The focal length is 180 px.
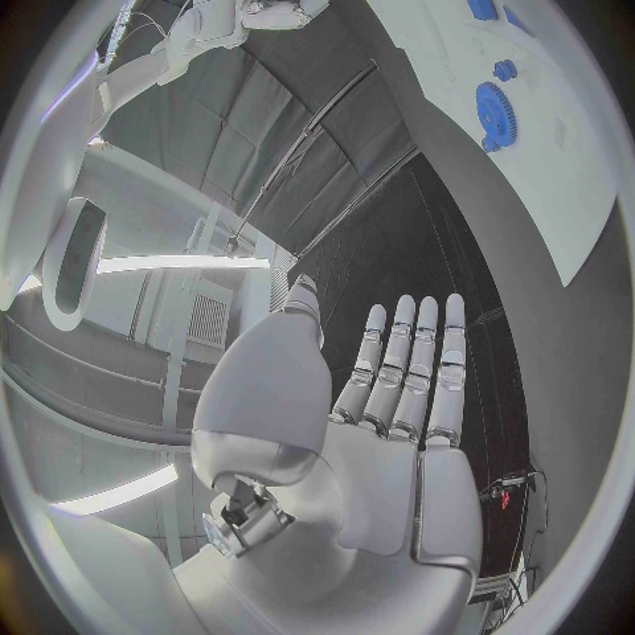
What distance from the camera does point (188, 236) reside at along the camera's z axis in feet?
7.208

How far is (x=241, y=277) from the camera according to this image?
2.349m

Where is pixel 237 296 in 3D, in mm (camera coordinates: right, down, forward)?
(-1086, -228, 2217)

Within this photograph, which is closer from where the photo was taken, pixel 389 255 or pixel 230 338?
pixel 389 255

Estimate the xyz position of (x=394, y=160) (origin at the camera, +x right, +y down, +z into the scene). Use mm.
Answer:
(460, -779, 894)

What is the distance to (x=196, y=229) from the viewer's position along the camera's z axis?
2209 millimetres

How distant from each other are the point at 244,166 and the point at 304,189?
0.425 metres

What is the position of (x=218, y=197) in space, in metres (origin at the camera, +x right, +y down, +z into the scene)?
(-0.731, -0.699, 1.072)

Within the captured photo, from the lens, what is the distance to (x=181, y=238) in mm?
2113

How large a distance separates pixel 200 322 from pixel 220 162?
136.1 centimetres

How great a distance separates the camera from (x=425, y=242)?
0.720 metres

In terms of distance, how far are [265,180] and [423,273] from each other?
105.2cm

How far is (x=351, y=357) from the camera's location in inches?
34.29

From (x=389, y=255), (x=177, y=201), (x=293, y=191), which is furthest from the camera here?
(x=177, y=201)

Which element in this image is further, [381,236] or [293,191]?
[293,191]

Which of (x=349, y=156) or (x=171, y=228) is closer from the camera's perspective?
(x=349, y=156)

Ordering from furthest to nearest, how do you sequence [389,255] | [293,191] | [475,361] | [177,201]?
[177,201], [293,191], [389,255], [475,361]

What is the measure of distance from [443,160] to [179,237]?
3027 millimetres

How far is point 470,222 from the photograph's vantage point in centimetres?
35.7

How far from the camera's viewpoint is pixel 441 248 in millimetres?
673

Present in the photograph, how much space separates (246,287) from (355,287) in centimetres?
171.2

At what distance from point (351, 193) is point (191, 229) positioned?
97.42 inches

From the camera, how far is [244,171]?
96.6cm
